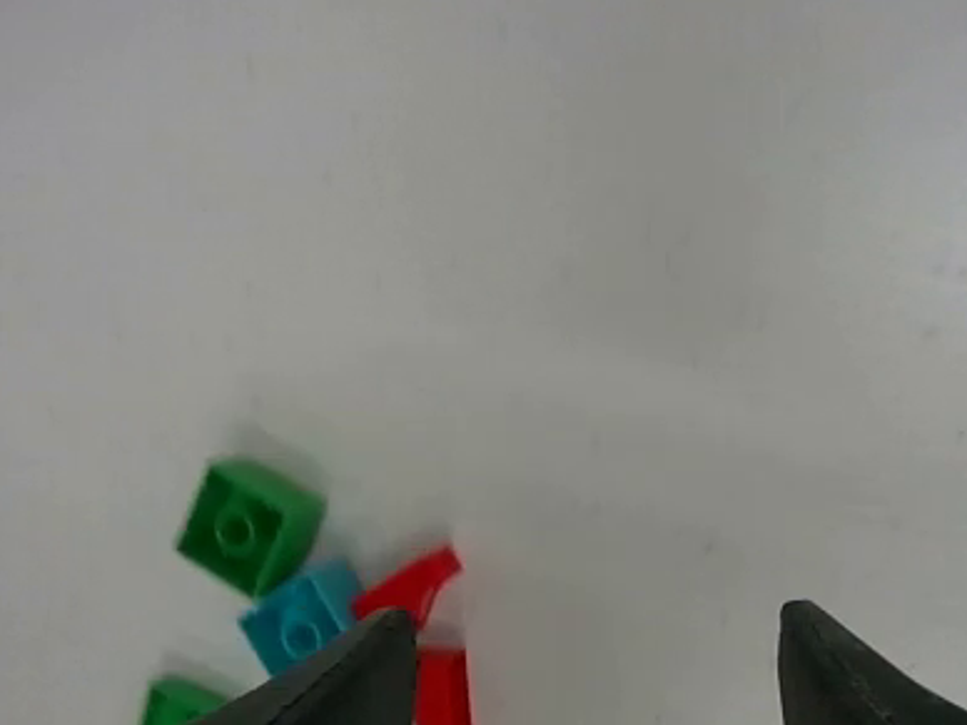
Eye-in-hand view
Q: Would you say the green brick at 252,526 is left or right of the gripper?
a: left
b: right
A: a
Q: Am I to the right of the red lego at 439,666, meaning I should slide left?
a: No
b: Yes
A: b
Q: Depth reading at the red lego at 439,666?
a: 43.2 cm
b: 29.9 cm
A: b
